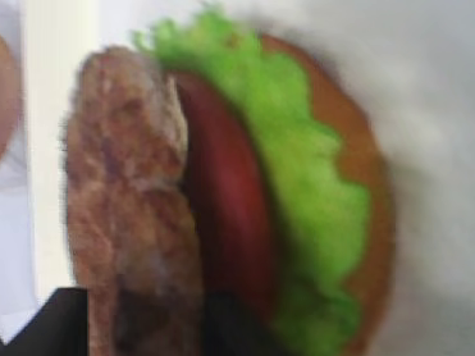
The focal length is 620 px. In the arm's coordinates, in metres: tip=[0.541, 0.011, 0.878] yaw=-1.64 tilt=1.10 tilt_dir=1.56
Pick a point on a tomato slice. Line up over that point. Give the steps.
Tomato slice: pixel (233, 213)
Spot straight below the gripper: (151, 321)
Offset right in the image ≈ -0.004 m
Offset up in the image ≈ 0.017 m
Image right, in the arm's axes = (cos(yaw), sin(yaw)) = (cos(-1.64), sin(-1.64)) = (-0.069, -0.998)
Image up, in the arm's axes = (-sin(yaw), cos(yaw)) = (0.998, -0.069)
Move = offset right × image right + offset up × image up = -0.004 × (-0.069, -0.998) + 0.017 × (0.998, -0.069) = (0.017, 0.003) m
New position = tip + move = (0.541, 0.011) + (0.017, 0.003) = (0.558, 0.014) m
Distance to move = √(0.017² + 0.003²) = 0.017 m
Lined up to begin with (within 0.02 m)? 0.017 < 0.02, so yes
